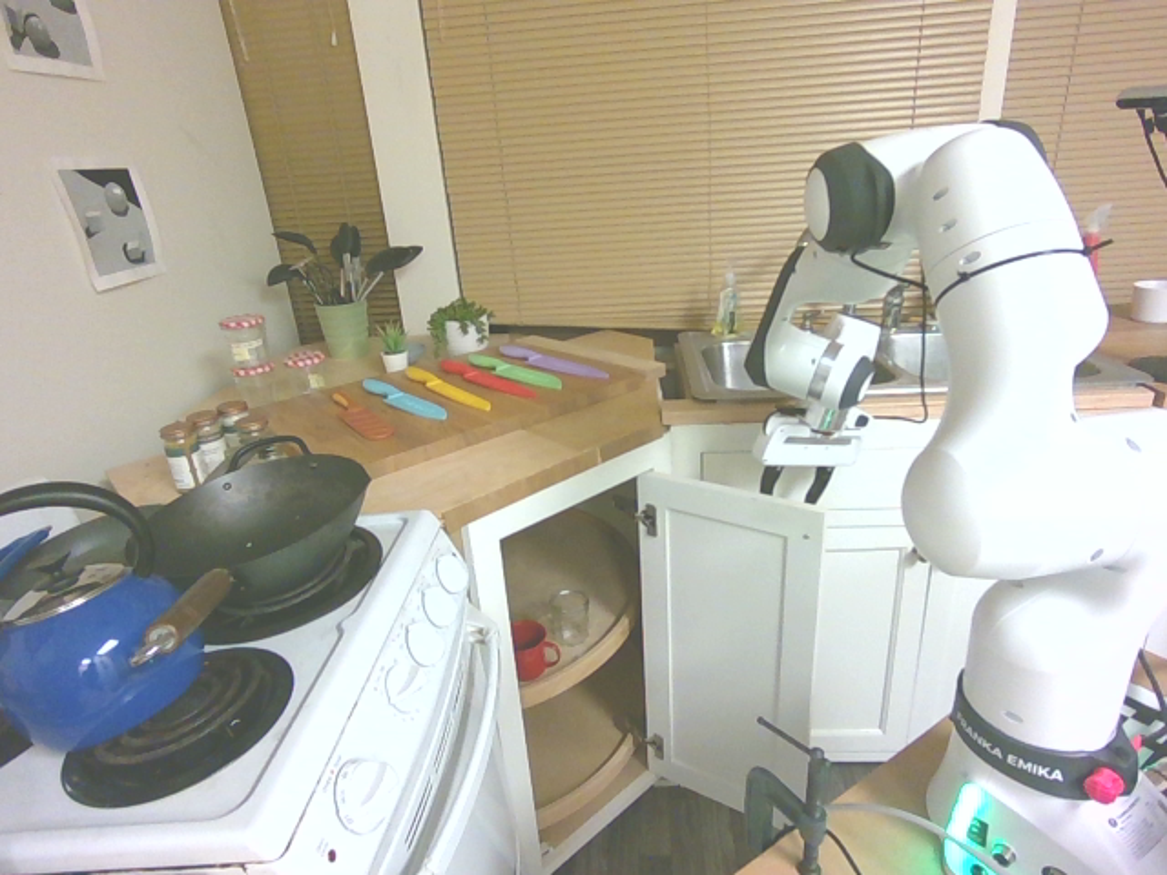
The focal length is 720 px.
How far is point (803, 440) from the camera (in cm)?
115.6
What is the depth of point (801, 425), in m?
1.14
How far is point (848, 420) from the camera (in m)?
1.13
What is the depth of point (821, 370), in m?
1.01
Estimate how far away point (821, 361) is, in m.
1.02
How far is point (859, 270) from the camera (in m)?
0.82
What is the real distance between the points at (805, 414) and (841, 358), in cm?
15.0
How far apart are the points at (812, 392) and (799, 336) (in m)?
0.09
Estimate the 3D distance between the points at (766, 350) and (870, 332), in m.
0.16
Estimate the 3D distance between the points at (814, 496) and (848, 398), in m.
0.27
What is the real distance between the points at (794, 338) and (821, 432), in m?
0.19
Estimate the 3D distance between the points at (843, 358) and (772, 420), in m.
0.17
